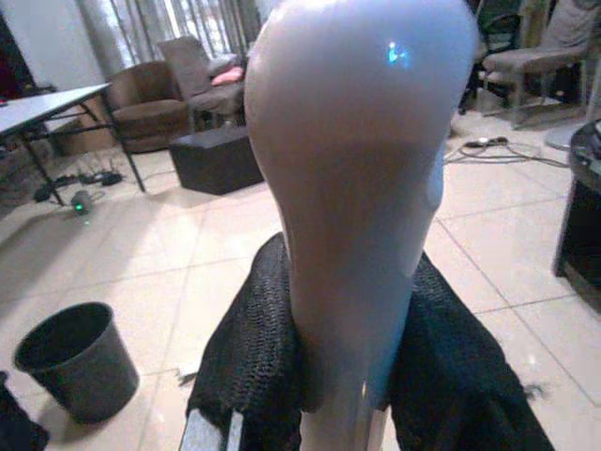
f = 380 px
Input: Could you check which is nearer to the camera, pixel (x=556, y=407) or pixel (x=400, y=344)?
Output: pixel (x=400, y=344)
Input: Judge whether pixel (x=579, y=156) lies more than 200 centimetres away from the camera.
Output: no
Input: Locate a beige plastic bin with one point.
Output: beige plastic bin not visible
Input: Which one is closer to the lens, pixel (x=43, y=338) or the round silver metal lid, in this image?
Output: round silver metal lid not visible
